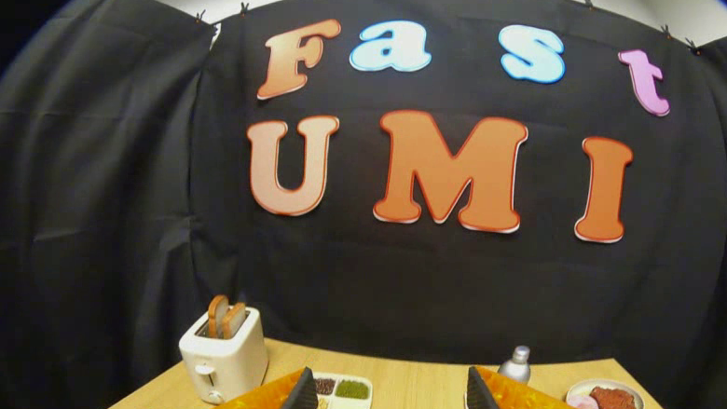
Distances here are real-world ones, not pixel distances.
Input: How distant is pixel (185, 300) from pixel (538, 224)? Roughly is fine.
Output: Best guess: 114 centimeters.
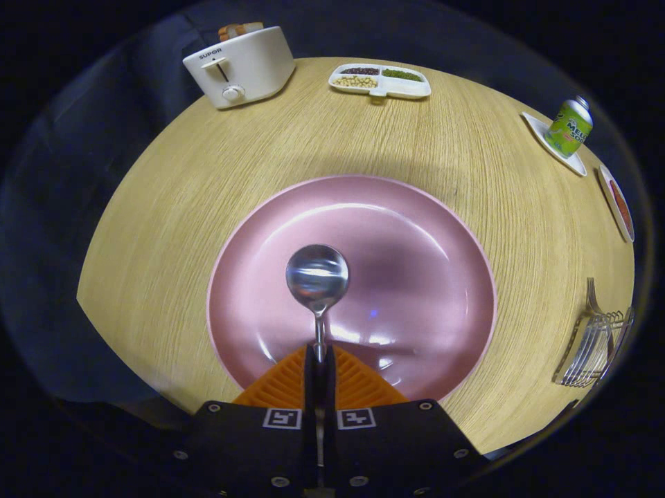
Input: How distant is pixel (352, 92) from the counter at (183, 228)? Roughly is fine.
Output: Best guess: 32 centimeters.
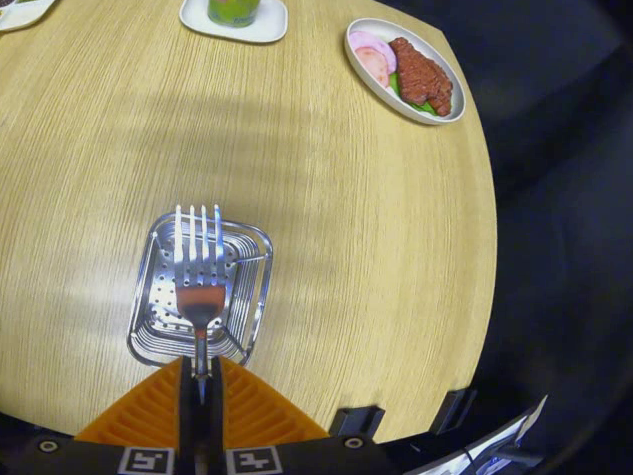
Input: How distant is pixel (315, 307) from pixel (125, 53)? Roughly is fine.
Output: Best guess: 38 centimeters.
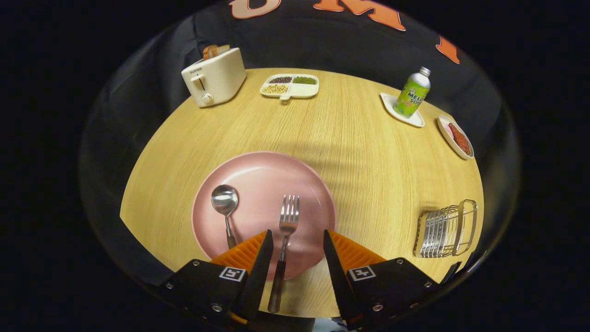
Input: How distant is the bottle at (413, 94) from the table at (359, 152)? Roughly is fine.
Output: Best guess: 25 centimeters.
